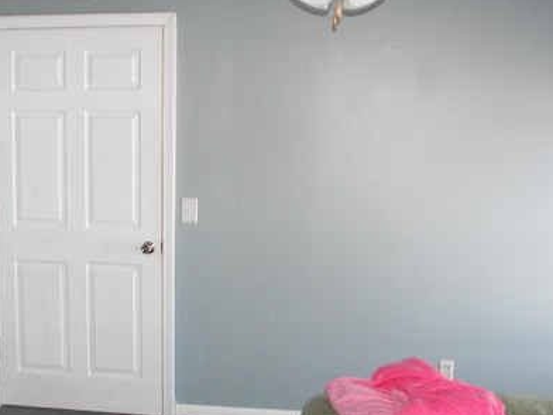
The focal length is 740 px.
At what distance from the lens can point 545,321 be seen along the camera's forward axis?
3.84 m

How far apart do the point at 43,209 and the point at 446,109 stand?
217 centimetres

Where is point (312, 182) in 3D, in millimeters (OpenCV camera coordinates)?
(183, -127, 3828)

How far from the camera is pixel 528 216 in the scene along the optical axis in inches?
150

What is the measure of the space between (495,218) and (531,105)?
585 mm

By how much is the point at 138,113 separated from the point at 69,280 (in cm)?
97

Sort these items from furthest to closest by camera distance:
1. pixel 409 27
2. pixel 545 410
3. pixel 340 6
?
pixel 409 27 → pixel 545 410 → pixel 340 6

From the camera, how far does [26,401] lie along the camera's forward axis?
396cm

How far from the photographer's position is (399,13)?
375cm

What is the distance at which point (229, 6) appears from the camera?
377cm

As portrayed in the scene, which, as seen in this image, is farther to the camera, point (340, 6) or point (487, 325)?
point (487, 325)

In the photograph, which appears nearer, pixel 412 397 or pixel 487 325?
pixel 412 397

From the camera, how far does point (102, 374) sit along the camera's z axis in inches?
155

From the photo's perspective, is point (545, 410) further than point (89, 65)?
No

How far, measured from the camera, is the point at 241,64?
3.80 meters

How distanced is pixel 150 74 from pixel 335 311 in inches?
61.5

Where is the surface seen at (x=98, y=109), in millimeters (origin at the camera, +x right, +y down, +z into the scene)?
(-936, -515, 3811)

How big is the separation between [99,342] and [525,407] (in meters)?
2.23

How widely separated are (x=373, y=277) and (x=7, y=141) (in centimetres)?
206

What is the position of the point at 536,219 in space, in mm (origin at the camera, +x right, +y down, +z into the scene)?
(1302, 61, 3807)

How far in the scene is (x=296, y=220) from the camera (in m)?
3.85

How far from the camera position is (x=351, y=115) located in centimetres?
380

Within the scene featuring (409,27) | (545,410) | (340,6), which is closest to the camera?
(340,6)
